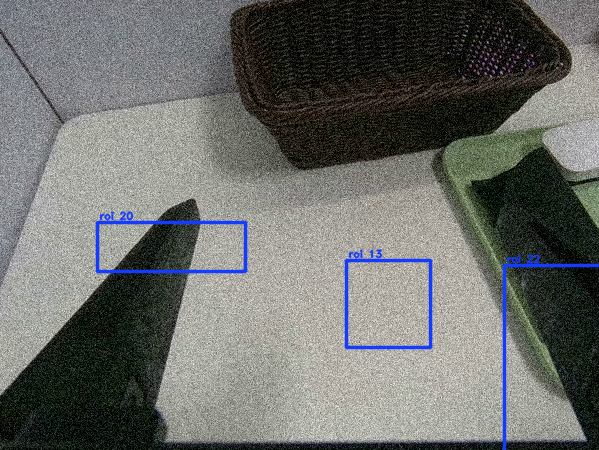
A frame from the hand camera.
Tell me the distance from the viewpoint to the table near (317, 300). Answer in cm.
about 33.0 centimeters
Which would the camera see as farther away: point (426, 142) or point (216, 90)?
point (216, 90)
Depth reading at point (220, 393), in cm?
about 29.1 centimeters
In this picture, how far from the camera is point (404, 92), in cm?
about 32.9 centimeters
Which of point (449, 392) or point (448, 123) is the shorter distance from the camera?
point (449, 392)
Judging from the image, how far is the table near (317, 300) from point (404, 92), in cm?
about 18.6 centimeters
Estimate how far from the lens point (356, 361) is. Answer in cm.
about 29.5 centimeters
